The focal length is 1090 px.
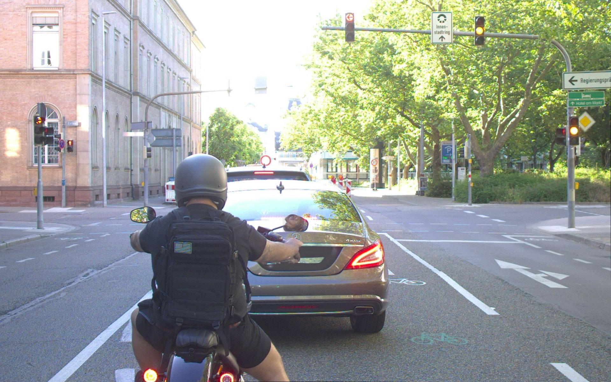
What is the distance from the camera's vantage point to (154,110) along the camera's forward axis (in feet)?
209

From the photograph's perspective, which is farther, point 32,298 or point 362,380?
point 32,298

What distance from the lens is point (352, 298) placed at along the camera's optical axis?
914 centimetres

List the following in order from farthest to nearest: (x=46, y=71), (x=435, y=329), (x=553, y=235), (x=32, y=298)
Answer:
(x=46, y=71), (x=553, y=235), (x=32, y=298), (x=435, y=329)

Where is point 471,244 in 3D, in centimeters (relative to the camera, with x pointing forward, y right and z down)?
(2392, 369, 124)

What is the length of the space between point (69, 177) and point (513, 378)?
4193 centimetres

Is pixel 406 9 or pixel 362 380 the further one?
pixel 406 9

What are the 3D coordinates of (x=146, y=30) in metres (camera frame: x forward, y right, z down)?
(60.67, -8.75, -8.67)

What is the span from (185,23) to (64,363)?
72512 mm

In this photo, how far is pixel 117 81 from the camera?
173ft

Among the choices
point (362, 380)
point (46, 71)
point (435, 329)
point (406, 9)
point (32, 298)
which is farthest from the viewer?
point (406, 9)

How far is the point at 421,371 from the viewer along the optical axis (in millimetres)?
8494

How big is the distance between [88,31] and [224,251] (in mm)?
44918

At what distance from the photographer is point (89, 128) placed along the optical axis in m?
48.3

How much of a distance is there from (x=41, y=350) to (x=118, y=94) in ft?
147

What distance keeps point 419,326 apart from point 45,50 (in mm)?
40524

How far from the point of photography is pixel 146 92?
6061cm

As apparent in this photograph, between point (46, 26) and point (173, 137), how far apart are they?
16903 millimetres

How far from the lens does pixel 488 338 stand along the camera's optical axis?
1017 cm

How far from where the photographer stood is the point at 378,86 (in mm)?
72079

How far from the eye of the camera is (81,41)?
48316 mm

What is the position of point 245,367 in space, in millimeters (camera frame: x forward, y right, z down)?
(5201, -277, 854)

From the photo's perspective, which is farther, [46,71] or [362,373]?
[46,71]
